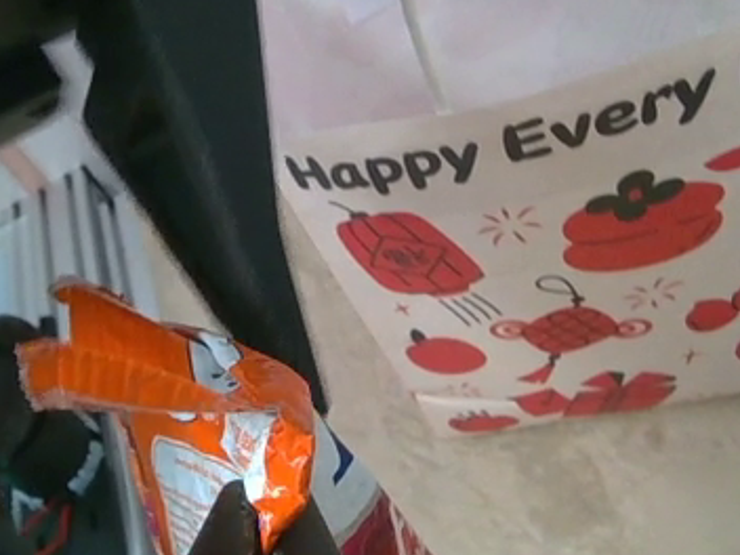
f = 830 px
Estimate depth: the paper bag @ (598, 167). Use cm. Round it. Roughly 28 cm from the viewpoint.
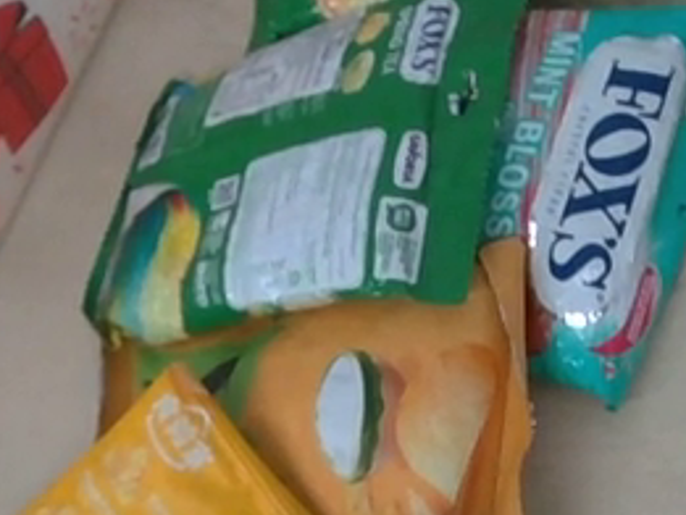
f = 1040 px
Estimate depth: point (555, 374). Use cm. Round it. Roughly 32 cm from the viewpoint.
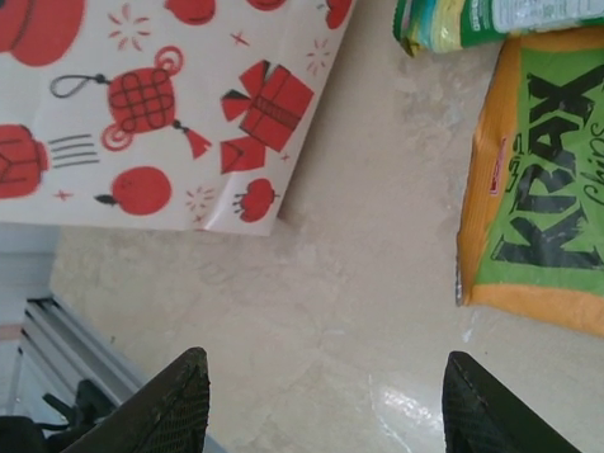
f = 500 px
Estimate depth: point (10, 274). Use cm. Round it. Roughly 73 cm from the viewpoint.
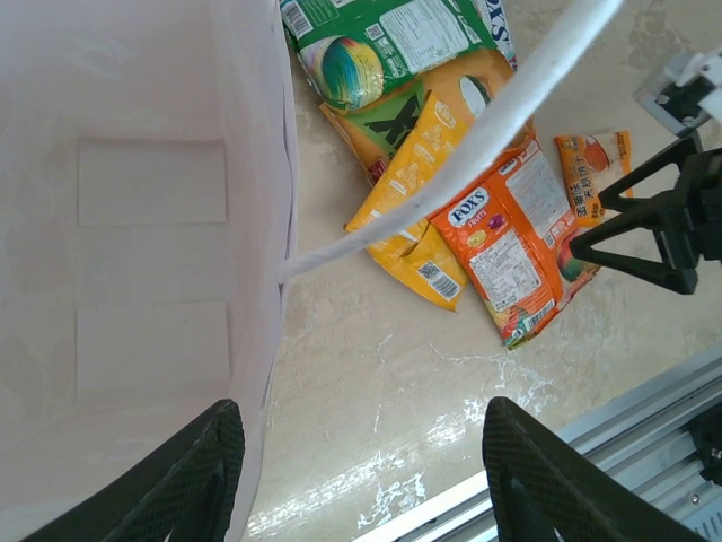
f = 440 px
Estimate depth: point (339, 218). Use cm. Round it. Roughly 39 cm from the viewpoint.
